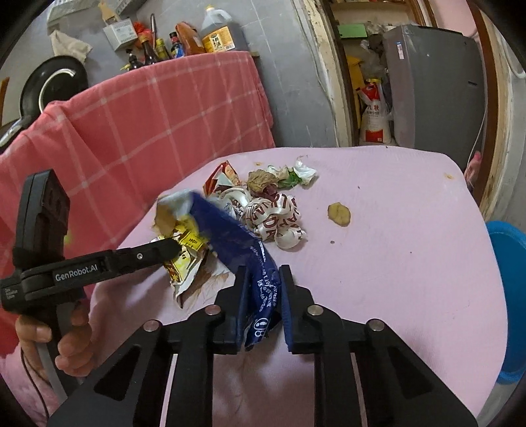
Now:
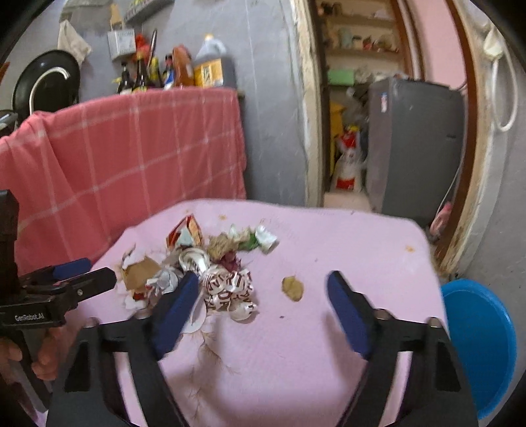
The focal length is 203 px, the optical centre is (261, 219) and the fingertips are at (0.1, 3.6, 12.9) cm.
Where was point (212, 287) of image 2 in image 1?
[257, 215]
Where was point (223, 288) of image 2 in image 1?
[268, 215]
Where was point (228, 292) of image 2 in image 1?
[274, 217]
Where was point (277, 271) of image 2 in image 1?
[320, 201]
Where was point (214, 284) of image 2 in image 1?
[259, 211]
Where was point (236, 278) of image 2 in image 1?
[281, 198]
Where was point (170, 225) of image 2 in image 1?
[206, 177]
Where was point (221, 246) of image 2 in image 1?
[261, 179]
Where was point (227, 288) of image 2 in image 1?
[272, 212]
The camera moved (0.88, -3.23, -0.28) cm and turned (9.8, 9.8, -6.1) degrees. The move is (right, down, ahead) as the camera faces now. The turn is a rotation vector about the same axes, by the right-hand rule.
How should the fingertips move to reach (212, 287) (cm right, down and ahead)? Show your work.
In image 1: (257, 215)
Lens distortion: too large to triangulate
Depth by eye ≈ 15.0 cm
Right of the camera ≈ -3.8 cm
Down from the camera ≈ 5.4 cm
Offset = (right, down, depth) - fingertips = (-3.8, 5.4, 15.0) - (0.1, 3.6, 12.9) = (-3.9, 1.8, 2.1) cm
Is that point where the fingertips would close? no
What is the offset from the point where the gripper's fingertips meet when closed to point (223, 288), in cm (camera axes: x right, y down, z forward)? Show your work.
In image 1: (268, 215)
Lens distortion: too large to triangulate
Depth by eye ≈ 14.8 cm
Right of the camera ≈ -2.9 cm
Down from the camera ≈ 5.3 cm
Offset = (right, down, depth) - fingertips = (-2.9, 5.3, 14.8) - (0.1, 3.6, 12.9) = (-3.0, 1.7, 1.9) cm
Is that point where the fingertips would close? no
